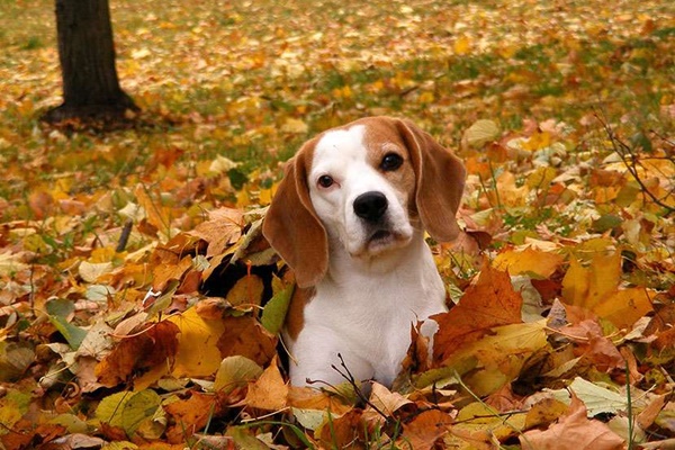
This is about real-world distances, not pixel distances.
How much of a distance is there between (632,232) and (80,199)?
4.11m

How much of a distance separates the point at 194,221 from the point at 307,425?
3116 millimetres

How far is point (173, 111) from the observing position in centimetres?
1078

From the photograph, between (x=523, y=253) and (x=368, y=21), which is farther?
(x=368, y=21)

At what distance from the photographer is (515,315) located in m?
2.86

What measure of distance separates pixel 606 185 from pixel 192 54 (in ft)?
33.9

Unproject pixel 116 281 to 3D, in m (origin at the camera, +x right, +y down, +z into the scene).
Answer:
(-0.97, 0.25, 4.32)

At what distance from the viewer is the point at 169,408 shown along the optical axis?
2787 mm

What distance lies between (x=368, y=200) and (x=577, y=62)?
7.71 metres

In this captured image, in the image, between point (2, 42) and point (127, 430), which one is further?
point (2, 42)

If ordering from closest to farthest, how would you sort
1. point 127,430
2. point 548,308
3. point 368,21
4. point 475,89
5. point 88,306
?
point 127,430, point 548,308, point 88,306, point 475,89, point 368,21

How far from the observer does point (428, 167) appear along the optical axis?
3031 millimetres

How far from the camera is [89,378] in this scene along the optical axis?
3189mm

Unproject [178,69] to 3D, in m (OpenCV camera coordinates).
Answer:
(-2.18, -2.14, 13.55)

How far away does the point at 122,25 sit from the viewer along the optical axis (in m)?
17.2

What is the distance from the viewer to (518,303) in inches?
112

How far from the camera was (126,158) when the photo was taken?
8.63 meters

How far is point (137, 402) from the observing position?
2.85m

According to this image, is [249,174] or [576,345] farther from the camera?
[249,174]

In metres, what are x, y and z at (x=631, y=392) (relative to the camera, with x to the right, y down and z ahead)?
(0.77, 0.44, 2.58)

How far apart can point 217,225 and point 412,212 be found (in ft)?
3.52

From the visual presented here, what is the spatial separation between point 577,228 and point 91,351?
2299mm

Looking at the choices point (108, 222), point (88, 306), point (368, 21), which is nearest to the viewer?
point (88, 306)
